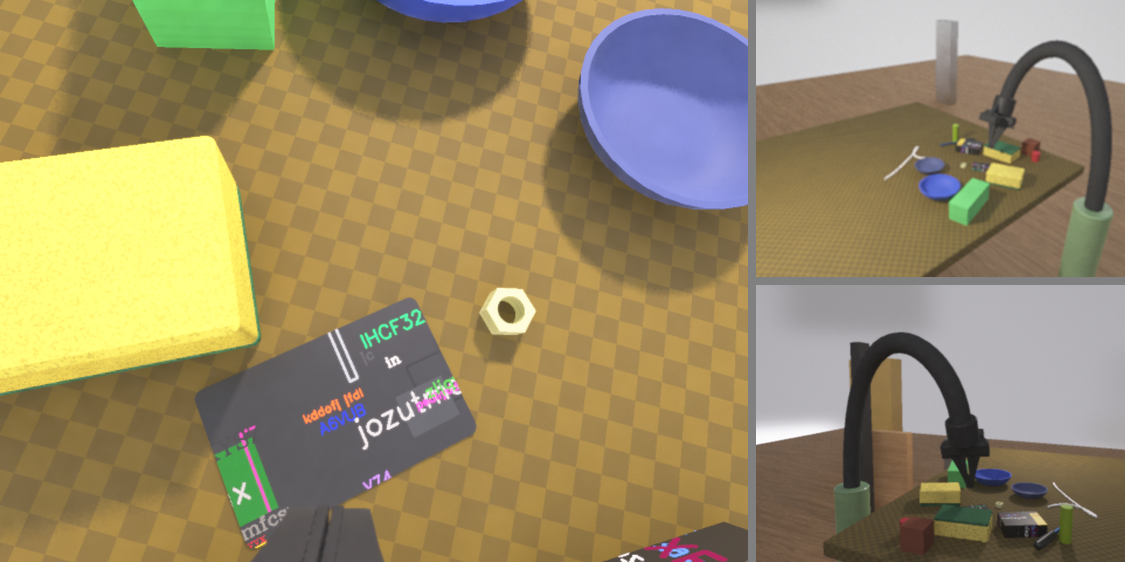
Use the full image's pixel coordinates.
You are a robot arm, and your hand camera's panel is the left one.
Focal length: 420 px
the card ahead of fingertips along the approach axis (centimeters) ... 6.2
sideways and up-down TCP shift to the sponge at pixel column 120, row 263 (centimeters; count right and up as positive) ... (-6.3, +5.1)
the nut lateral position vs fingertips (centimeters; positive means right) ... +6.1
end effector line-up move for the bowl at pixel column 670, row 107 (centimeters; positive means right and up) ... (+13.8, +12.0)
